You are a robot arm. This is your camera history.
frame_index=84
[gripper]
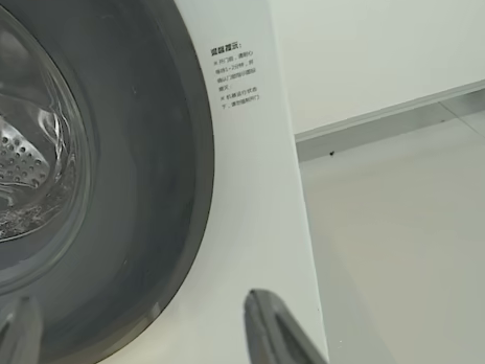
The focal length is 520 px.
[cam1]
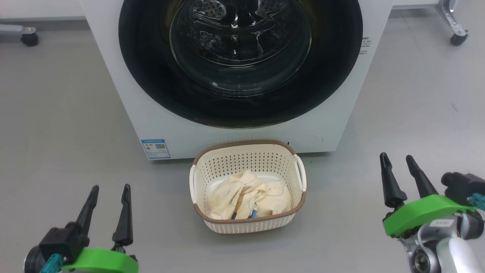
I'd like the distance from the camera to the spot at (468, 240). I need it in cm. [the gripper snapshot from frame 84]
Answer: 87.2 cm.
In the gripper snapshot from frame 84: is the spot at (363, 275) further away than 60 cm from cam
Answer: Yes.
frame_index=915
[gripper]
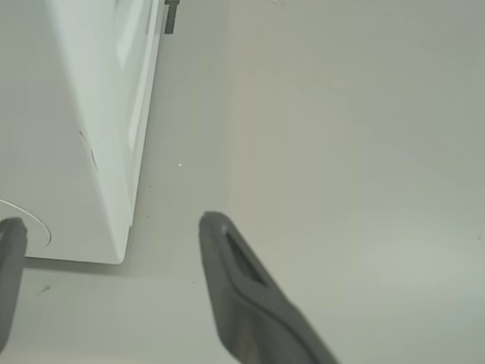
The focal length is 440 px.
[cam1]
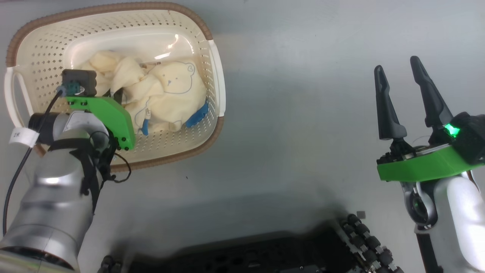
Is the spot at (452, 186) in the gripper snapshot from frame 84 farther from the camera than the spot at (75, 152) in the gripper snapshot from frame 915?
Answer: Yes.
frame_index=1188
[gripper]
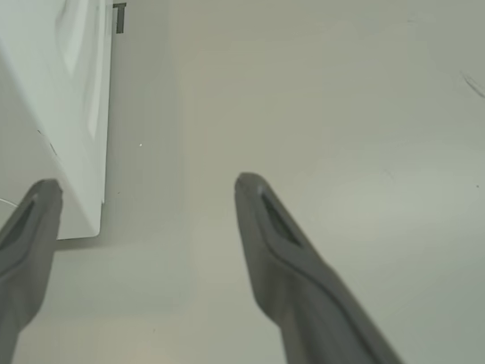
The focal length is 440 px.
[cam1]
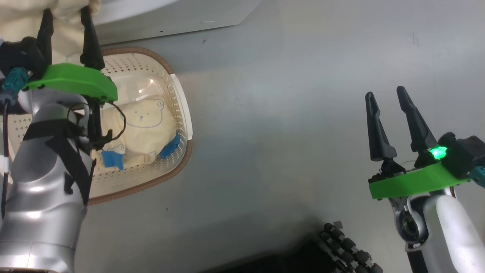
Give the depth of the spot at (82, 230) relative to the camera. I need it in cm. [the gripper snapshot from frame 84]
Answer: 43.5 cm.
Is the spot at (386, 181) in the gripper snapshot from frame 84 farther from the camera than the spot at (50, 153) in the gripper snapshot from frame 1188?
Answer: Yes.
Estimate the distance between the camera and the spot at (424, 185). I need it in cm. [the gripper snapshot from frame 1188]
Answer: 52.6 cm.
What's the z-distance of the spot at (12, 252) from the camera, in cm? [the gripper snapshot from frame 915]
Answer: 8.4 cm.
